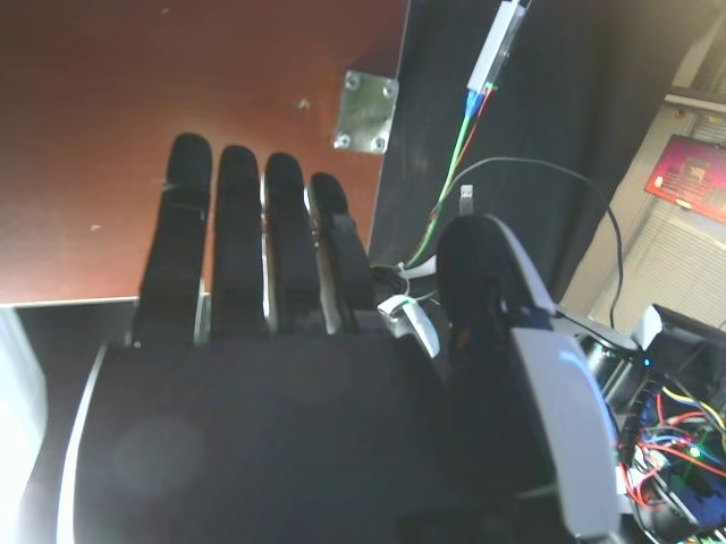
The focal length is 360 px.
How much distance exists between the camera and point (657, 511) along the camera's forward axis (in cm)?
29.4

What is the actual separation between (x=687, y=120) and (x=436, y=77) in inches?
87.55

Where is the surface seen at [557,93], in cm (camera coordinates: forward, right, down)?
(87.4, 48.0, -49.6)

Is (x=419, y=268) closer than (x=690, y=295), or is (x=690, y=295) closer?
(x=419, y=268)

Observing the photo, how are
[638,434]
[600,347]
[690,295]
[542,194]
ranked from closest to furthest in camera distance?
[638,434]
[600,347]
[542,194]
[690,295]

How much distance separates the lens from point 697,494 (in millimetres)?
286

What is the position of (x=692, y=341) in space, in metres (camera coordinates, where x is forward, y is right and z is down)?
(0.416, 0.396, 0.060)

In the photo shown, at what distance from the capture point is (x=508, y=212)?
103.3cm

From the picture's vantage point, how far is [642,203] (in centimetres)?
233.4

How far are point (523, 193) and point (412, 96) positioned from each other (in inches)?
17.41

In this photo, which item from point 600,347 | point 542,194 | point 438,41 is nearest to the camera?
point 600,347

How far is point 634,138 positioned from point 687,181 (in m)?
1.450

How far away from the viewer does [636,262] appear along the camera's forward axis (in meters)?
2.398

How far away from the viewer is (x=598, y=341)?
456mm

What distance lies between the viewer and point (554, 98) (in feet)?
2.877

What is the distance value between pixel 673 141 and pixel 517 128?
1.954m

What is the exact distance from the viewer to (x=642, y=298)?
2319 mm

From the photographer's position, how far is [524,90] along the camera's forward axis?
84.8cm

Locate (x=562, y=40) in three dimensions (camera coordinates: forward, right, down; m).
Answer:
(0.809, 0.461, -0.590)

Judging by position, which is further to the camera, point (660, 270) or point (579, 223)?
point (660, 270)

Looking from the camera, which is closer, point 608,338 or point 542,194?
point 608,338

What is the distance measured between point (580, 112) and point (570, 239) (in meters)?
0.396

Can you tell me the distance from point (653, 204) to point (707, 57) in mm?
861
